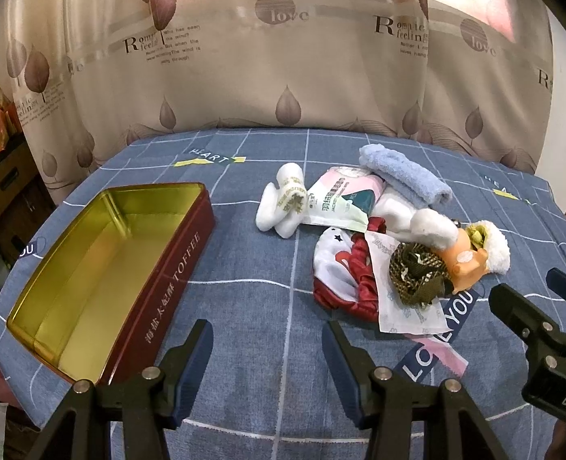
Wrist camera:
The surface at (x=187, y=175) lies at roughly 38 centimetres from the camera.
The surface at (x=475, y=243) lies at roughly 21 centimetres from the camera.
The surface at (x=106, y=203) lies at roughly 28 centimetres from the camera.
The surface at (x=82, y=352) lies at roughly 16 centimetres from the camera.
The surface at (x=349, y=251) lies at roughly 21 centimetres from the camera.
